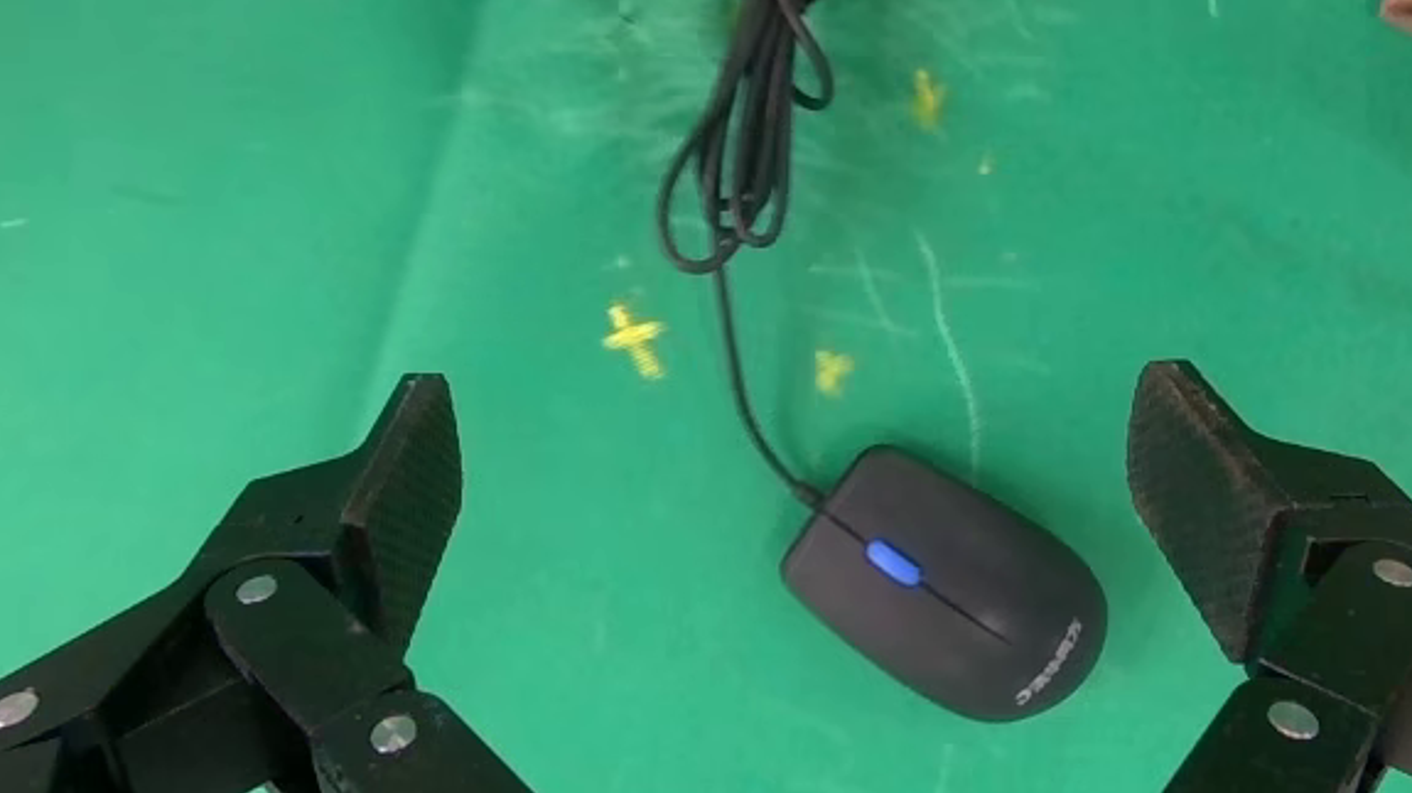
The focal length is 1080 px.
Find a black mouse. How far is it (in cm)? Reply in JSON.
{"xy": [946, 583], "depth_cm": 30.1}
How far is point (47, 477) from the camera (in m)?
0.245
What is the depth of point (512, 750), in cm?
30.0
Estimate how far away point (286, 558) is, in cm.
10.5
